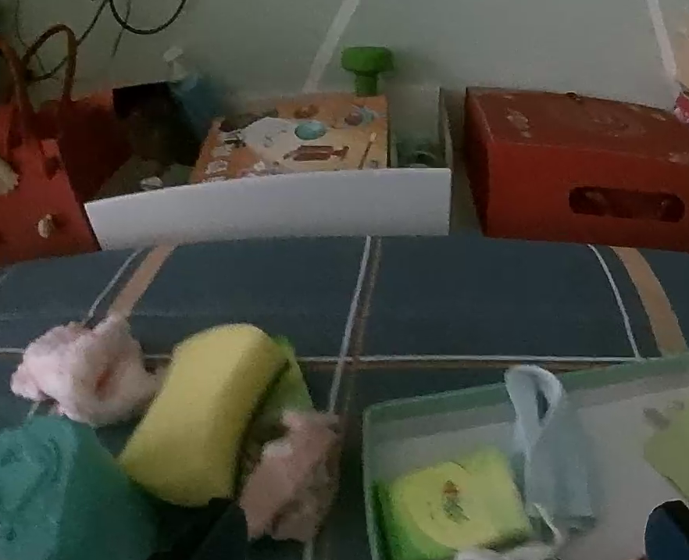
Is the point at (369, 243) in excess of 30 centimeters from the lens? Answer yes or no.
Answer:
Yes
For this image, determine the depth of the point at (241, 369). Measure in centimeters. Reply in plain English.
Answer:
It's about 23.1 centimeters away.
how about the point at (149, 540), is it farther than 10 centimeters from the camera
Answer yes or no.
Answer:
Yes
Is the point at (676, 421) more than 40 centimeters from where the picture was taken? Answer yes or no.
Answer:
No
